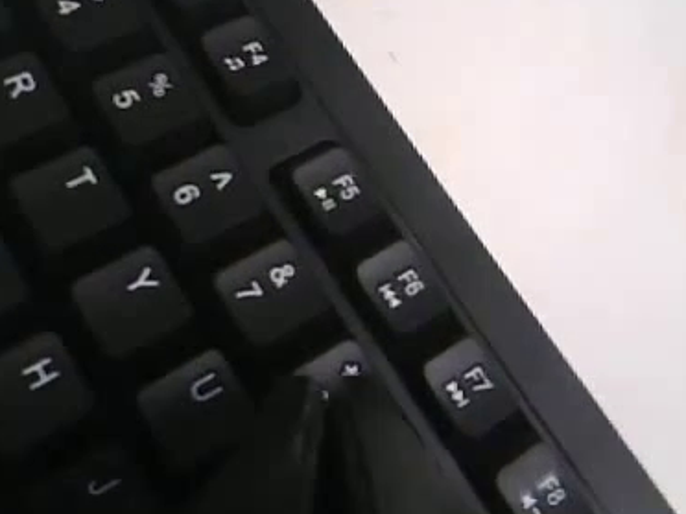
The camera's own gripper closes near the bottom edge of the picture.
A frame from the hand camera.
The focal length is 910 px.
gripper lateral delta to the keyboard at pixel (69, 185) (cm; use signs: + is left): 3.8
the keyboard at pixel (69, 185) vert. offset from the gripper's centerline, wrist cam (cm; positive means up): 3.2
